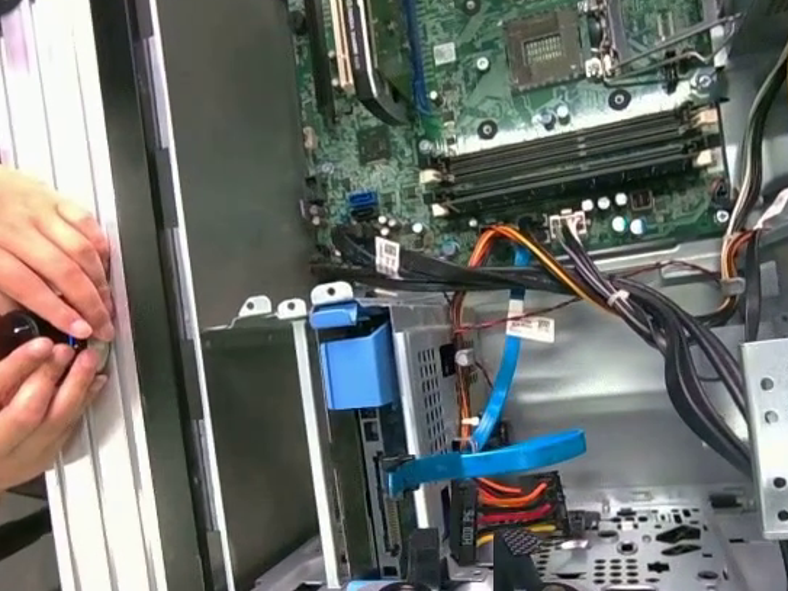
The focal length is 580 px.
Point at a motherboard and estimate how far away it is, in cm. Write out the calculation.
Location: (469, 105)
Edge pixels: (302, 119), (719, 119)
Span in the image = 719 − 302 = 417 px
Actual span ≈ 24.7 cm
Distance from the camera = focal length × actual span / span in the image = 580 × 24.7 / 417 = 34.4 cm
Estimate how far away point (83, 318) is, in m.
0.428
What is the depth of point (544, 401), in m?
0.355
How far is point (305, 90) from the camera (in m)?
0.375
